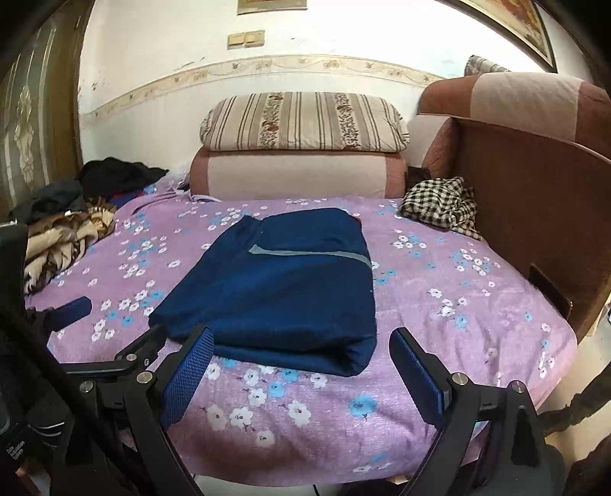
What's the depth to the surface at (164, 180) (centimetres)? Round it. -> 82 centimetres
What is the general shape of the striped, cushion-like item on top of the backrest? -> Elongated, with rounded ends
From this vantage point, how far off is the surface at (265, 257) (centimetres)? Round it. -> 35 centimetres
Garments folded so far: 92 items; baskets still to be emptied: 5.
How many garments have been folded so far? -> So far, 92 items have been folded.
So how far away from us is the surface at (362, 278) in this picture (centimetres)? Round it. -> 31 centimetres
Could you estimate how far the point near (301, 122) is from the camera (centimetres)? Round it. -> 71 centimetres
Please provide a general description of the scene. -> A robot's gripper, with two dark jaws bearing blue pads, reaches toward a piece of furniture covered by a floral sheet. A folded navy cloth item lies in the middle, with other crumpled fabrics to the left and right. Behind it are a padded backrest and a pale wall with a decorative border.
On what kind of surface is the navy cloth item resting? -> A purple floral sheet
